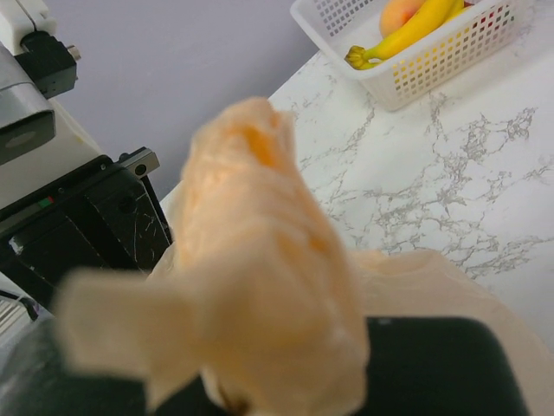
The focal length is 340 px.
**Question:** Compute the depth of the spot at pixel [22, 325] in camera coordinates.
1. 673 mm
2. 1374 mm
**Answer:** 1.

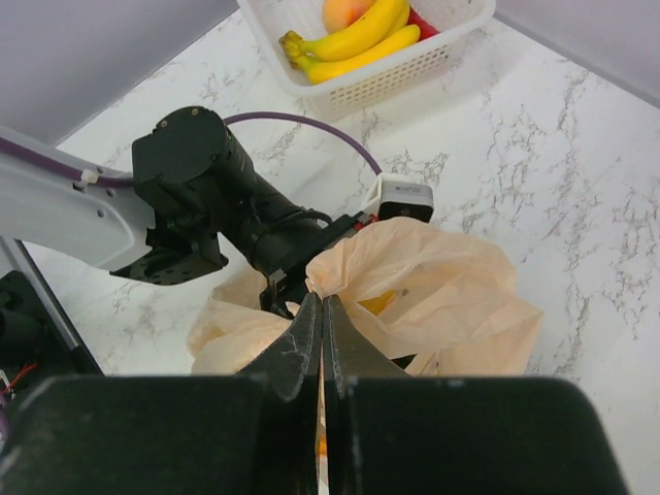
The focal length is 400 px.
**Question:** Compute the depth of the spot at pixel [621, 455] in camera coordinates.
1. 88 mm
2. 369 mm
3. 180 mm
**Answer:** 2.

